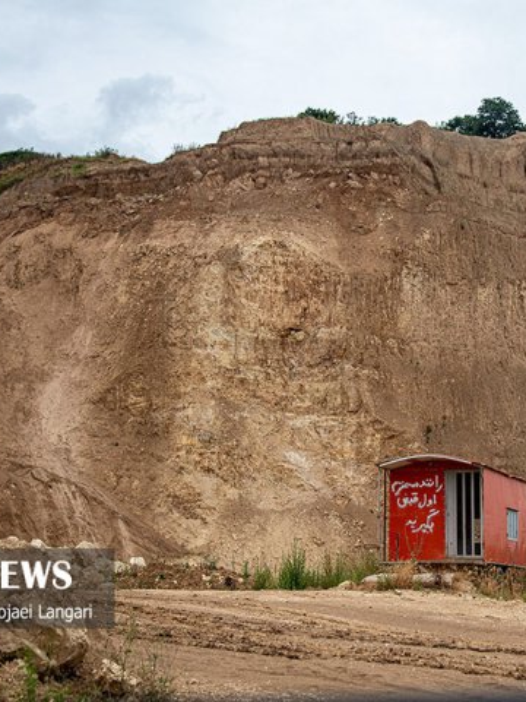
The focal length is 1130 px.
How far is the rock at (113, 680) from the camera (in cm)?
851.6
